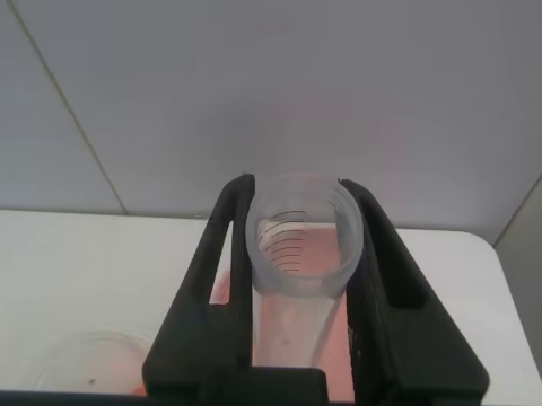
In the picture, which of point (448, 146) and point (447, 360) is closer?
point (447, 360)

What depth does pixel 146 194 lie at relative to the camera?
0.384 m

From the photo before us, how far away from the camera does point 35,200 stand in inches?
16.18

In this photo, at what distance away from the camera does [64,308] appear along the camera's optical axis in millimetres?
337

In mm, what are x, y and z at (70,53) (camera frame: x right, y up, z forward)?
(-150, 112, 270)

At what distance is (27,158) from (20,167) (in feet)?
0.066

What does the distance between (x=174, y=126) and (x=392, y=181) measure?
7.79 inches

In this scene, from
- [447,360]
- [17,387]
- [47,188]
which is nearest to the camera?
[447,360]

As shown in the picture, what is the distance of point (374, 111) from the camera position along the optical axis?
28.1cm

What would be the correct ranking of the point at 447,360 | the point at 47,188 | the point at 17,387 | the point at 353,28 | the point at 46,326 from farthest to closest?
1. the point at 47,188
2. the point at 46,326
3. the point at 17,387
4. the point at 353,28
5. the point at 447,360

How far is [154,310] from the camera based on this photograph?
330 millimetres

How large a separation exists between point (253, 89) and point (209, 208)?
0.153m

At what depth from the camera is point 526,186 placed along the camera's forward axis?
0.320 m

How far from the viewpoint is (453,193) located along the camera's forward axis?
335 mm

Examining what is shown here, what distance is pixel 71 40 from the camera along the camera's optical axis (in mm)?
262

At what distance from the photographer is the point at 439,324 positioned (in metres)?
0.075

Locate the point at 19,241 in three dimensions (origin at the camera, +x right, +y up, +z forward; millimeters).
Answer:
(-276, -43, 395)

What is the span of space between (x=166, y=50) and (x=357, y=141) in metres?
0.162

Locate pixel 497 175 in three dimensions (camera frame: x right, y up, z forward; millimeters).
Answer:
(193, 24, 314)

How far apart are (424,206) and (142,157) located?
27.1 centimetres

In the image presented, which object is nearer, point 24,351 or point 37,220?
point 24,351

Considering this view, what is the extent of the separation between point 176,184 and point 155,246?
0.070 m
